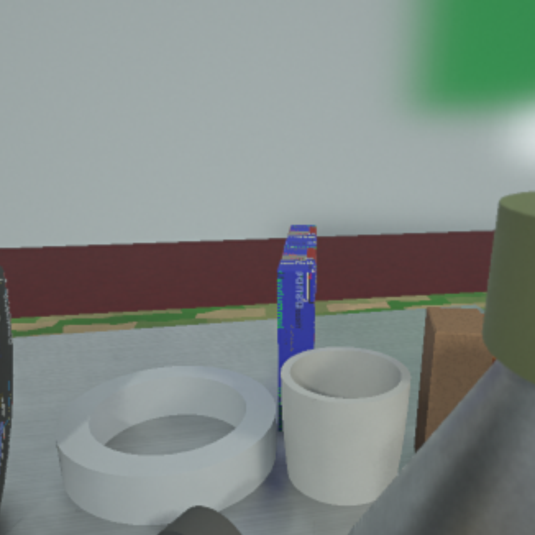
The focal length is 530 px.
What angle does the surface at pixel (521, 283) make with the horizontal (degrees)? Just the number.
90

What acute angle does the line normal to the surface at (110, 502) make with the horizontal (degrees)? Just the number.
0

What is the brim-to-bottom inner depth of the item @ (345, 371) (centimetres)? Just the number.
5

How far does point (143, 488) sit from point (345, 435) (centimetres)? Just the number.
8

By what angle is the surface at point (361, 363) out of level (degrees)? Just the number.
89

